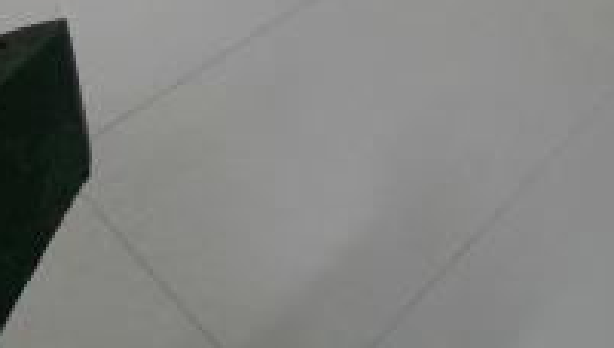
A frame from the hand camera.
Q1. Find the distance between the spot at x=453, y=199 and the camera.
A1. 16.9 centimetres

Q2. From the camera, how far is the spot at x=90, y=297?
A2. 14.9 centimetres

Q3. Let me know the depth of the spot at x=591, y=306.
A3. 15.4 centimetres

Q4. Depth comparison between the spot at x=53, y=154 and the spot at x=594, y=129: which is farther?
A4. the spot at x=594, y=129

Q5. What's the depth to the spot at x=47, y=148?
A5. 8.4 centimetres

